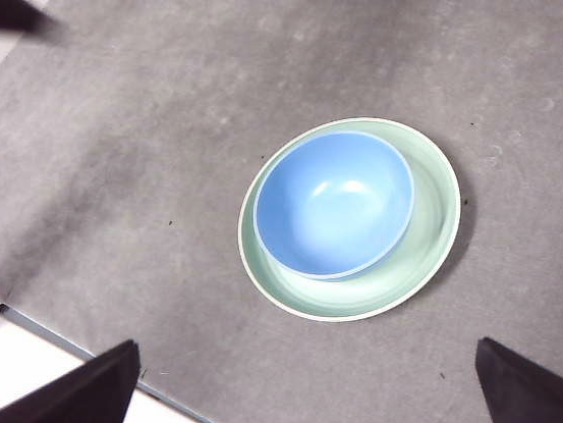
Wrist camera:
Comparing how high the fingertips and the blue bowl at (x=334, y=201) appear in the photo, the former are lower.
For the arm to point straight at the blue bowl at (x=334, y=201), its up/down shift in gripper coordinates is 51 mm down.
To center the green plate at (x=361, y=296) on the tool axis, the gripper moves 47 mm right and 114 mm down.
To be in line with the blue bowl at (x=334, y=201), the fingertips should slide 26 mm right.
